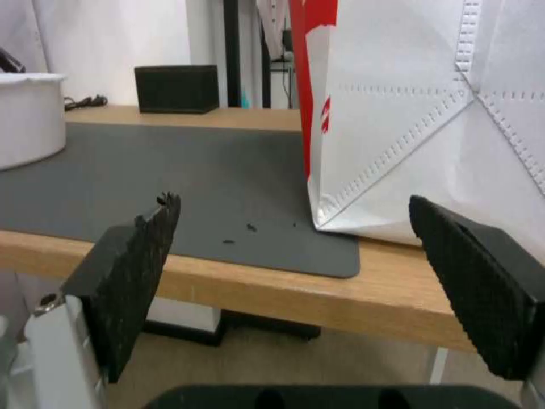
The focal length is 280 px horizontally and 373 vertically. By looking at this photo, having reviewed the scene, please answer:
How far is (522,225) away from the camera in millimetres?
202

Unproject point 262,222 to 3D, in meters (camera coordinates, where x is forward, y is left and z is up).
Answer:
(0.291, 0.011, -0.014)

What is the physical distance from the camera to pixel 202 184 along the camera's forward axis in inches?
14.69

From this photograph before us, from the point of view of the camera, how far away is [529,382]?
73 mm

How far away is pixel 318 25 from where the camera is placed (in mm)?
233

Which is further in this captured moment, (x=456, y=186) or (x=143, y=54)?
(x=143, y=54)

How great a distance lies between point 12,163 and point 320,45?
483mm

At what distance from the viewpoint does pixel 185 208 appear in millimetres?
317

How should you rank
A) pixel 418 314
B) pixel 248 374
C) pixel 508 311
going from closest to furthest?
pixel 508 311 → pixel 418 314 → pixel 248 374

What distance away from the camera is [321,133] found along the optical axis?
246 mm

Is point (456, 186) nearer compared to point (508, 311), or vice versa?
point (508, 311)

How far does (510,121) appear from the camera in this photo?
0.626 ft

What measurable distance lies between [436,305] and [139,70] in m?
0.820

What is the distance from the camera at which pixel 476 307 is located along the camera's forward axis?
0.287ft

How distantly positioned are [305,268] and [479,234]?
0.488 ft

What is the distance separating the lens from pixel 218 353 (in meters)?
1.163

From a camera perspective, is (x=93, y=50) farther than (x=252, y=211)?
Yes

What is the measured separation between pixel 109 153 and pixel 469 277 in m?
0.546

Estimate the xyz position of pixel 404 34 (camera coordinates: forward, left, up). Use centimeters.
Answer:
(20.4, -9.8, 9.5)

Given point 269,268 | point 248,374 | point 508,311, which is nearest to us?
point 508,311

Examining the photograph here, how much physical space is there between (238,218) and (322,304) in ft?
0.400

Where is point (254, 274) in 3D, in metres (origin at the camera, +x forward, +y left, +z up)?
(0.230, 0.015, -0.044)

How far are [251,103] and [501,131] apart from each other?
4.257ft
